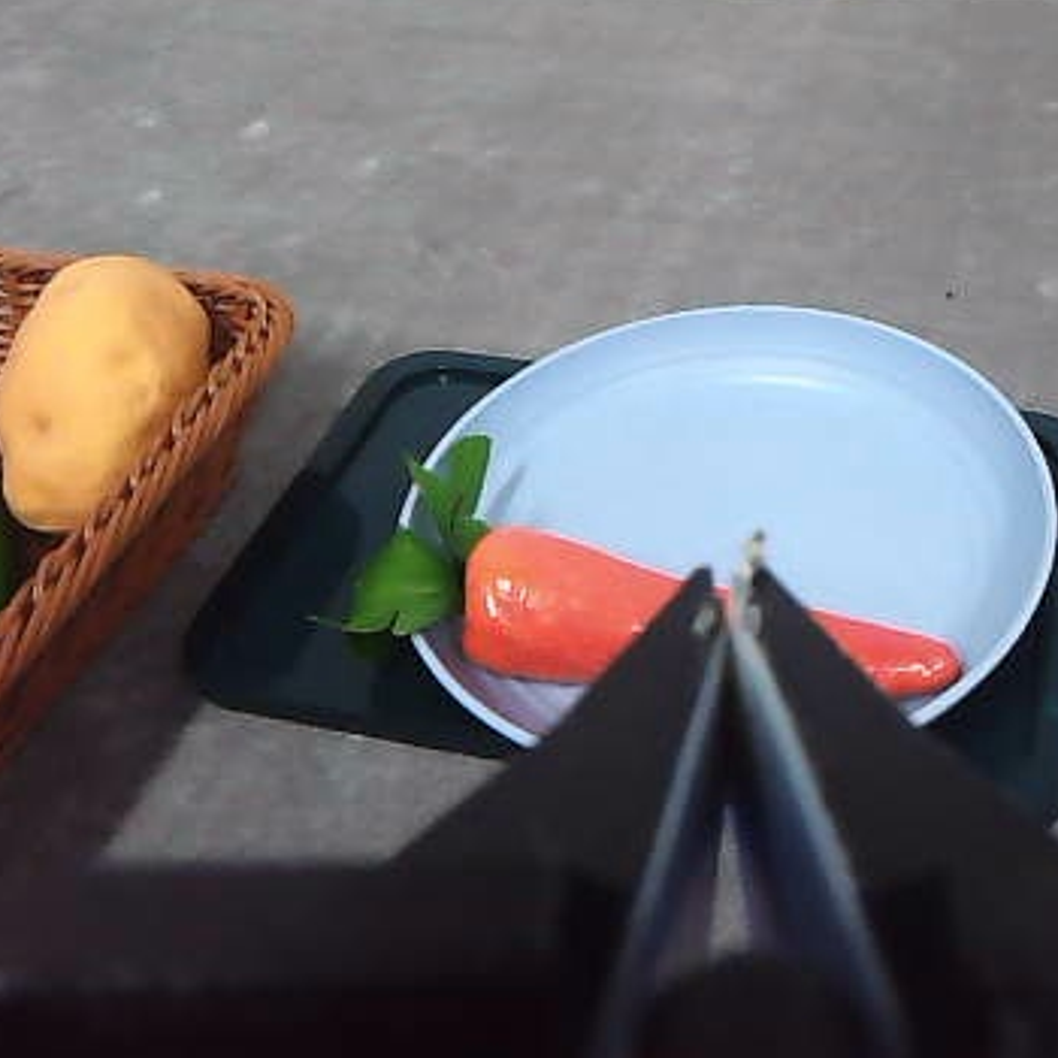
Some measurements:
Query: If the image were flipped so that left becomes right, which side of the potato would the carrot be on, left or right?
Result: Left.
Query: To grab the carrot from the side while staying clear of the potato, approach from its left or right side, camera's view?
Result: Right.
